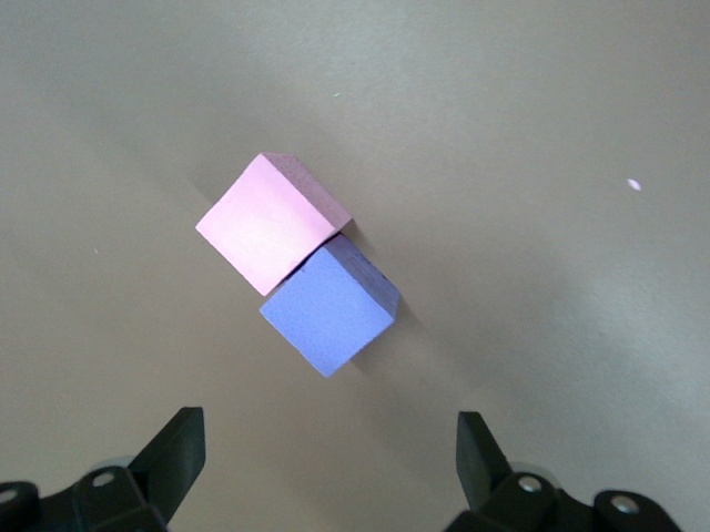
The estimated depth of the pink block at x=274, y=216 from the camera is 24.6 cm.
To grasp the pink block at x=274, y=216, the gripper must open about 7.7 cm.
